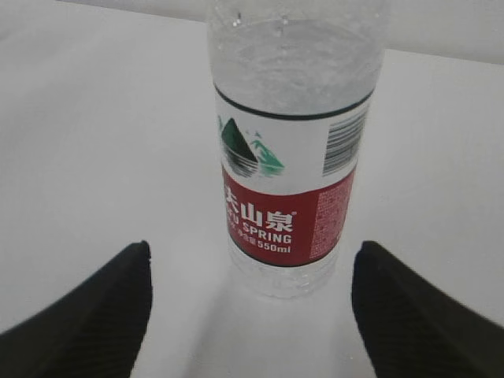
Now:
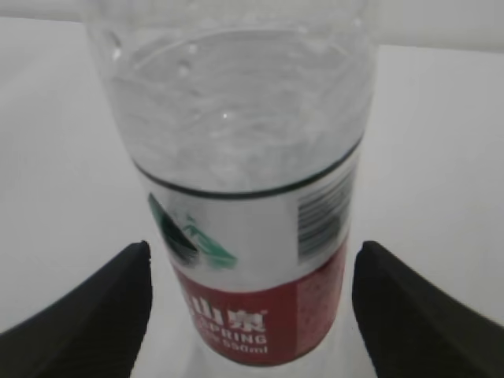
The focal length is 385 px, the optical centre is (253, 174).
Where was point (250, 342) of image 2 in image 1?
[279, 241]
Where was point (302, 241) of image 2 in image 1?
[327, 158]
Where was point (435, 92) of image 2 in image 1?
[431, 86]
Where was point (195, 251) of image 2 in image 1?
[255, 161]
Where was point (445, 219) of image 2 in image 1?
[429, 185]
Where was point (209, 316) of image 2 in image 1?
[251, 219]
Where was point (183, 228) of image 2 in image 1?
[250, 143]
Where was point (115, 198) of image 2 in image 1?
[155, 153]
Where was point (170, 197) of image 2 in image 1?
[246, 119]
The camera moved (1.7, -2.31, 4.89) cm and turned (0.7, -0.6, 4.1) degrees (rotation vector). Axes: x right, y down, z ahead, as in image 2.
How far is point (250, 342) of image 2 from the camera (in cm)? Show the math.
Match in image 1: (279, 241)
Lens distortion: small
Without the rotation = (279, 241) rotated by (-0.7, 0.6, -4.1) degrees = (288, 244)
Shift in y = 244 - 342 = -98 px
Pixels from centre = 244 - 174 = 70 px
Depth = (focal length * move down - pixels from centre * move ahead) / shift = (385 * (-2.31) - 70 * 4.89) / (-98) = (-889.35 - 342.3) / (-98) = -1231.65 / (-98) = 12.6 cm
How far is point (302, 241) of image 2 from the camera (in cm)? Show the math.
Match in image 1: (327, 158)
Lens distortion: small
Without the rotation = (327, 158) rotated by (-0.7, 0.6, -4.1) degrees = (330, 157)
Shift in y = 157 - 241 = -84 px
Pixels from centre = 157 - 174 = -17 px
Depth = (focal length * move down - pixels from centre * move ahead) / shift = (385 * (-2.31) - (-17) * 4.89) / (-84) = (-889.35 - (-83.13)) / (-84) = -806.22 / (-84) = 9.6 cm
